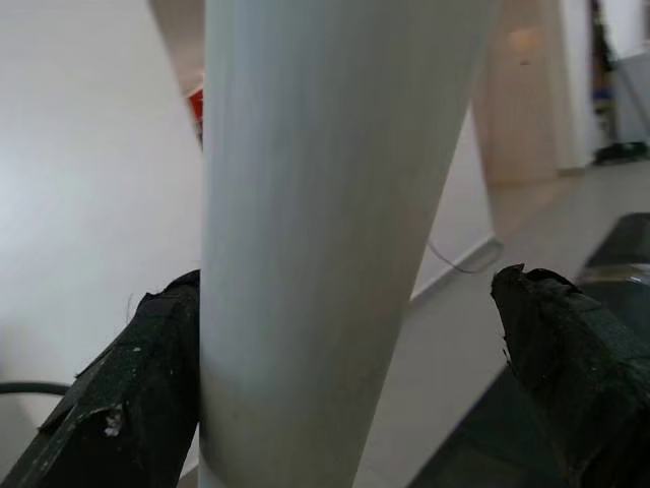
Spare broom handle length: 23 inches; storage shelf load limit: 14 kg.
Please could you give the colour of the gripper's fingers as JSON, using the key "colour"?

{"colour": "black"}

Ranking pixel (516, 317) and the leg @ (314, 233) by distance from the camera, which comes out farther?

Pixel (516, 317).

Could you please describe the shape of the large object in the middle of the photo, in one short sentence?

It is a long, rounded shape like a cylinder.

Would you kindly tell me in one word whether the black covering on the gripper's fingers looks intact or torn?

Torn

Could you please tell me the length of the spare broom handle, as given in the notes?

23 inches

